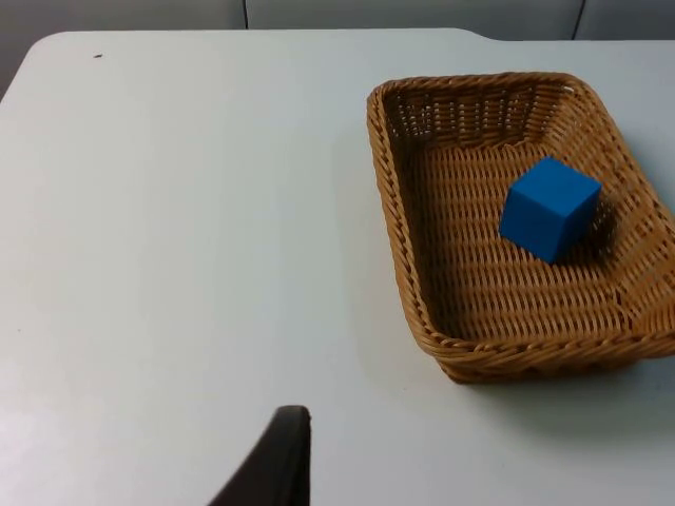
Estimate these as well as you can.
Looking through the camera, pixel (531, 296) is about 0.48 metres away.
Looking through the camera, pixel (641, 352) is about 0.39 metres away.
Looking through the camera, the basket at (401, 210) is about 0.47 metres away.
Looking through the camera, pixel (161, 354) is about 0.46 metres away.
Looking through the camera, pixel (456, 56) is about 0.72 metres away.
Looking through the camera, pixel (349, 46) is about 0.73 metres away.
